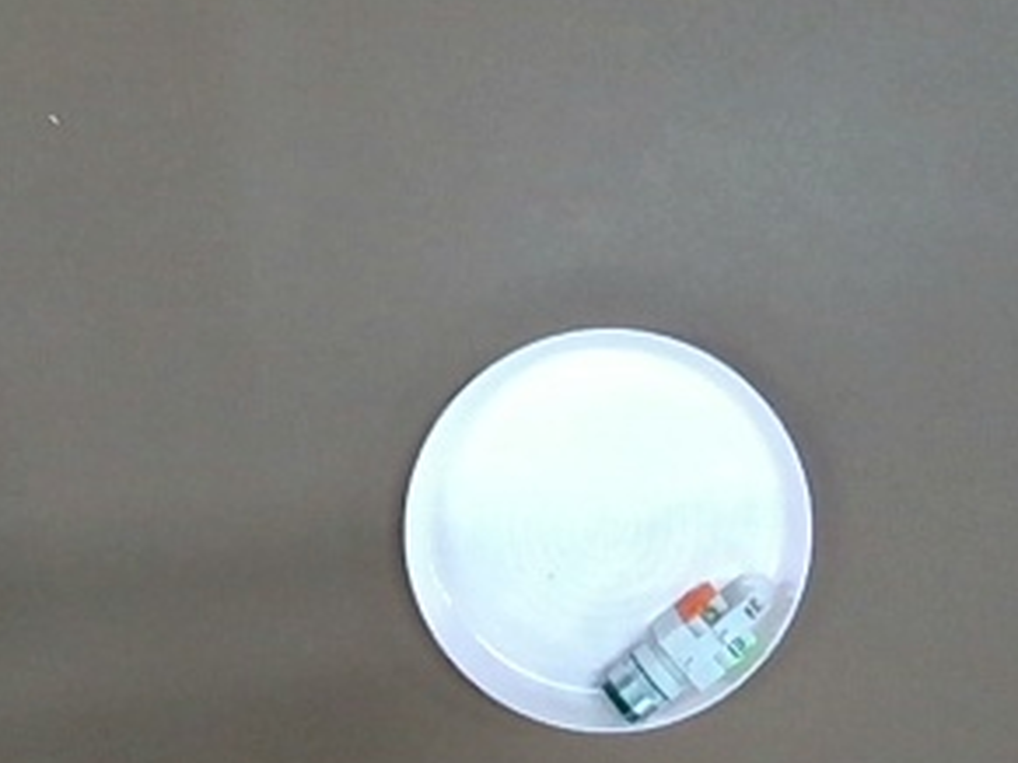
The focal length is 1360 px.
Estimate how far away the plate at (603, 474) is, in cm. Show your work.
True size ≈ 18.5 cm
Opposite edges: (404, 530), (809, 530)
Size in pixels = 809 - 404 = 405 px
Distance from the camera = focal length * true size / size in pixels = 1360 * 18.5 / 405 = 62.1 cm
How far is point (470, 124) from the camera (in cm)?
62.0
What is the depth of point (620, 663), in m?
0.628
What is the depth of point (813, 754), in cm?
63.6
